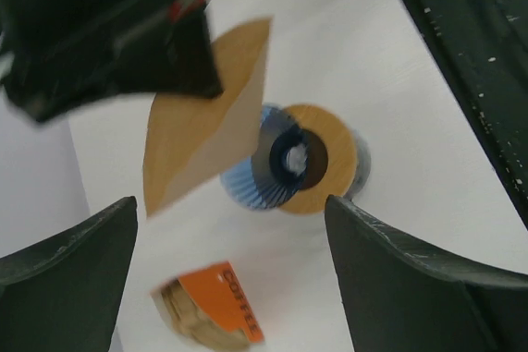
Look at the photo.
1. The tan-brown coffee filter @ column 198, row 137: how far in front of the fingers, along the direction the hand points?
About 7.7 cm.
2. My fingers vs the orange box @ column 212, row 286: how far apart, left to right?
Left: 3.0 cm.
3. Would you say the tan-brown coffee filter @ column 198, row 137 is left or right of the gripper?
Left.
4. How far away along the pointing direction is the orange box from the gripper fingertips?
About 10.1 cm.
